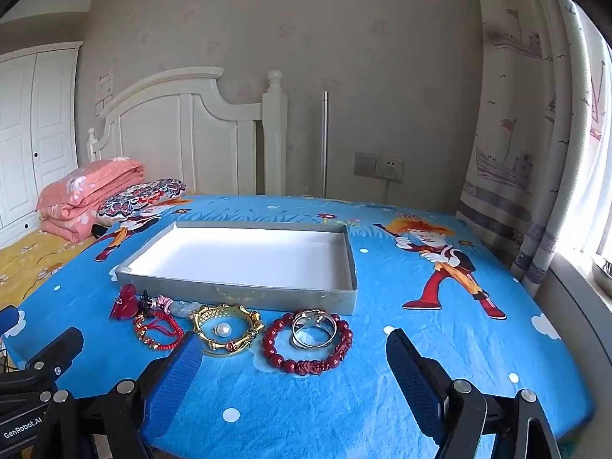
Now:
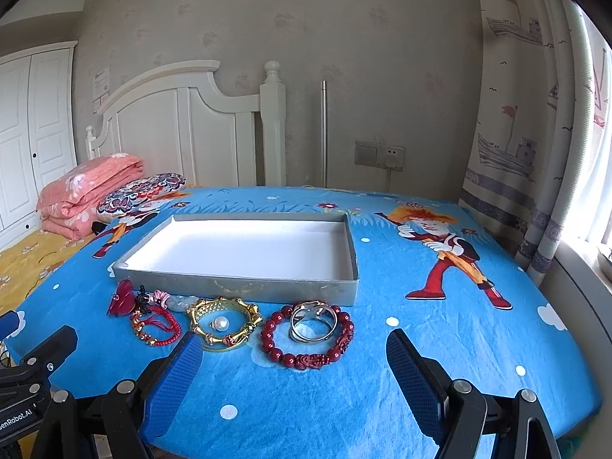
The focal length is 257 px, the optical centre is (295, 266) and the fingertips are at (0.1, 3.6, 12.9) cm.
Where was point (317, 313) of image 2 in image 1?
[317, 321]
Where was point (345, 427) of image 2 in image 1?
[343, 430]
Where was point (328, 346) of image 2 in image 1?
[328, 353]
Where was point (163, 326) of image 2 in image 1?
[166, 330]
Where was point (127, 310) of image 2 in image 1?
[130, 314]
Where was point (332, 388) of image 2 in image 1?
[331, 394]
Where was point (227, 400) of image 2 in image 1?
[230, 403]
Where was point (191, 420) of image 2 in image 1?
[193, 423]
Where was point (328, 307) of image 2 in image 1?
[328, 316]
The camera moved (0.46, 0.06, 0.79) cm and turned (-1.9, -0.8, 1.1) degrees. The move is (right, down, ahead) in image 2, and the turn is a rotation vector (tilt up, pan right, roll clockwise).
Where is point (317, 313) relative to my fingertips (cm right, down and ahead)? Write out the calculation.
Same point in image 1: (317, 321)
Lens distortion: small
With the camera's turn undone = (317, 321) rotated by (1.9, 0.8, -1.1) degrees = (321, 312)
Shift in x = 321 - 317 = 4 px, too small to triangulate
Depth by eye ≈ 23.6 cm
Right of the camera = (x - centre x) * depth / focal length = (317 - 295) * 23.6 / 257 = 2.0 cm
Down from the camera = (y - centre y) * depth / focal length = (313 - 266) * 23.6 / 257 = 4.3 cm
Offset = (right, down, depth) - fingertips = (2.0, 4.3, 23.6) - (0.1, 3.6, 12.9) = (1.9, 0.7, 10.7) cm
Would closing now pinch that exact spot? no
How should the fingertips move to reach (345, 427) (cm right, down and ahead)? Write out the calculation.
Same point in image 1: (343, 430)
Lens distortion: too large to triangulate
Depth by eye ≈ 14.6 cm
Right of the camera ≈ 3.4 cm
Down from the camera ≈ 10.8 cm
Offset = (right, down, depth) - fingertips = (3.4, 10.8, 14.6) - (0.1, 3.6, 12.9) = (3.3, 7.2, 1.7) cm
Would closing now pinch that exact spot? no
